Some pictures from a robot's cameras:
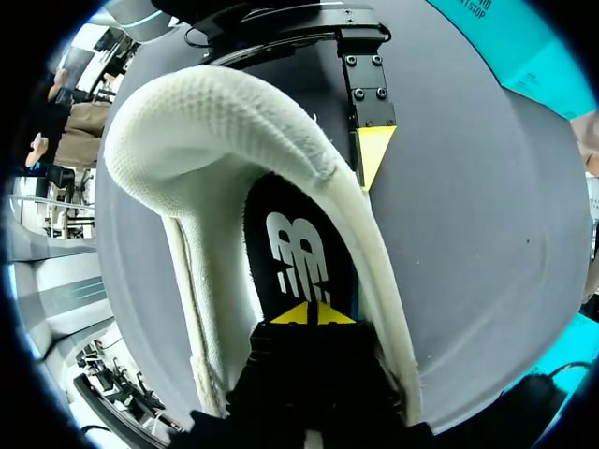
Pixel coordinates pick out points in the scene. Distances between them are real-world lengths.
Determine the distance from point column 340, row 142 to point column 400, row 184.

5.1 centimeters

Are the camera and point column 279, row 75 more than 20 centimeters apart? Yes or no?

No

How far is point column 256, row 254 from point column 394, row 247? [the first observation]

9.2 centimeters

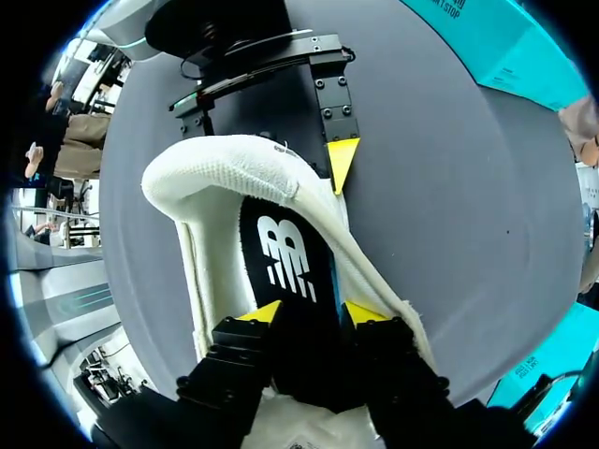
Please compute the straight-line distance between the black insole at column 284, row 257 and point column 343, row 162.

6.8 centimeters

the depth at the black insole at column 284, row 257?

11.6 centimeters

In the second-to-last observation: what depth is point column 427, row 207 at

12.1 centimeters

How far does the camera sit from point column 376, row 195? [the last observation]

14.6 centimeters

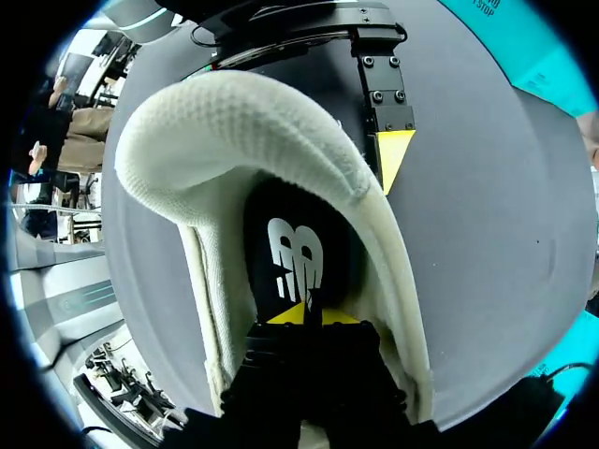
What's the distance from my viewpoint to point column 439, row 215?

11.7 centimeters

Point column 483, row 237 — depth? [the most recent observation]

11.1 centimeters

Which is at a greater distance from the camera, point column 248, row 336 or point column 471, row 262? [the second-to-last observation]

Point column 471, row 262

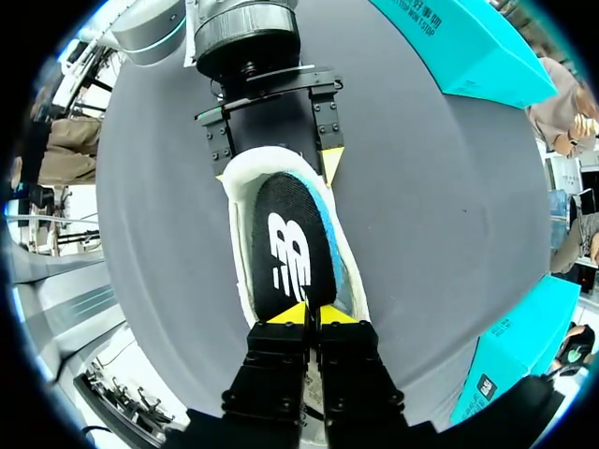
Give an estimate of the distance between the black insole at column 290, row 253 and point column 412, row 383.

32.9 centimeters

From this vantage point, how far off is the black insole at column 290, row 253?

11.3 centimeters

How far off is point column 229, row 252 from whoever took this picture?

21.1 centimeters

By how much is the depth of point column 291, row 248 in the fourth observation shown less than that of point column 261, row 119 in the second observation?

4.3 centimeters

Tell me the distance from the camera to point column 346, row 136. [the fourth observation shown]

19.9 centimeters

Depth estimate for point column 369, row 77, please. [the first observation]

7.6 centimeters

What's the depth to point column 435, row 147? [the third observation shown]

11.3 centimeters

